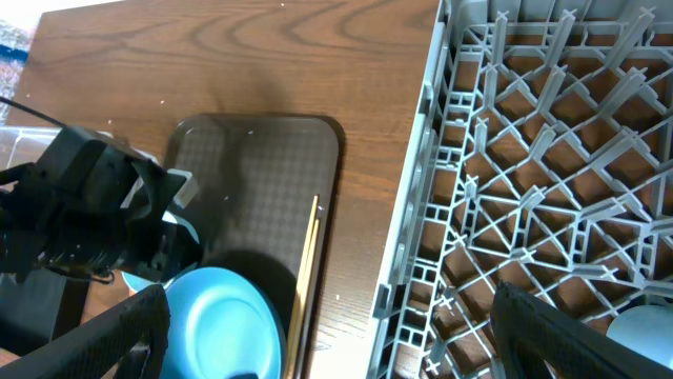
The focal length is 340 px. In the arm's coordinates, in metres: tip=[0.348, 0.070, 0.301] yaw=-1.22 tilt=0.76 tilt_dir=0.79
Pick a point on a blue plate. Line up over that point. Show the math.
Blue plate: pixel (225, 332)
Spot straight below the gripper: (436, 284)
Gap right in the image ≈ -0.275 m
Gap up in the image ≈ -0.069 m
Image right, in the arm's axes = (cos(yaw), sin(yaw)) = (cos(-1.22), sin(-1.22)) = (0.344, -0.939)
Image up, in the arm's axes = (-sin(yaw), cos(yaw)) = (0.939, 0.344)
Move = gap right · image right + gap up · image up = -0.275 · (0.344, -0.939) + (-0.069) · (0.939, 0.344) = (-0.159, 0.234) m
New position = tip + move = (0.348, 0.070) + (-0.159, 0.234) = (0.189, 0.304) m
Distance to move = √((-0.159)² + 0.234²) = 0.283 m
Already lined up (within 0.02 m)? 0.283 ≥ 0.02, so no
